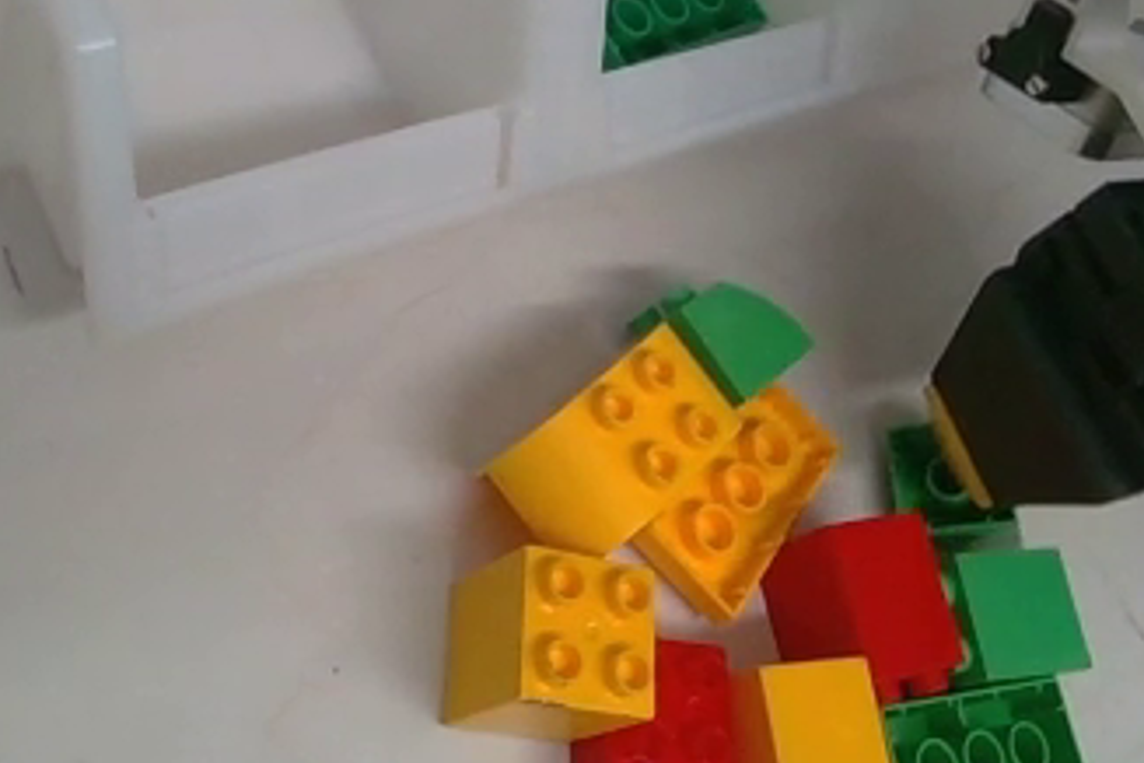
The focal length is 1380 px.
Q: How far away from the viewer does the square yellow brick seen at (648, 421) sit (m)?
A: About 0.315 metres from the camera.
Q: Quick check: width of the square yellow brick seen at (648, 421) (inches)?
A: Approximately 1.2 inches.
